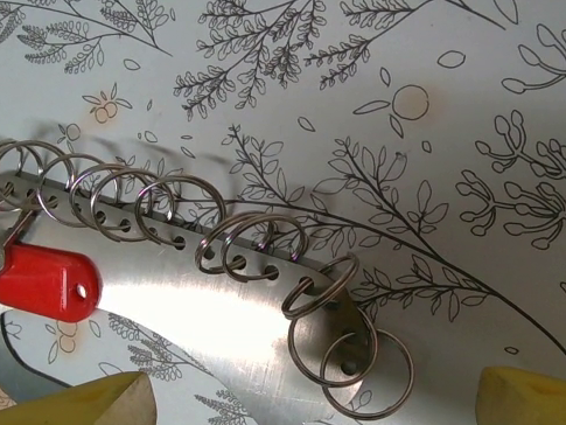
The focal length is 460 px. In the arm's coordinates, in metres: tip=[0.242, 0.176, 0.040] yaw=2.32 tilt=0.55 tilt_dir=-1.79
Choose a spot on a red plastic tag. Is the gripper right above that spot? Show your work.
Red plastic tag: at (46, 281)
Where the gripper would land: (350, 352)
Gap right in the image ≈ -0.099 m
Gap up in the image ≈ 0.017 m
Image right, in the arm's axes = (cos(yaw), sin(yaw)) = (cos(2.32), sin(2.32)) = (-0.681, 0.732)
Image up, in the arm's axes = (-sin(yaw), cos(yaw)) = (-0.732, -0.681)
Move = gap right × image right + gap up × image up = -0.099 × (-0.681, 0.732) + 0.017 × (-0.732, -0.681) = (0.055, -0.084) m
Goal = tip + move = (0.242, 0.176) + (0.055, -0.084) = (0.297, 0.092) m
Length of the move = √(0.055² + (-0.084)²) = 0.100 m
Lined up (within 0.02 m)? 0.100 ≥ 0.02, so no
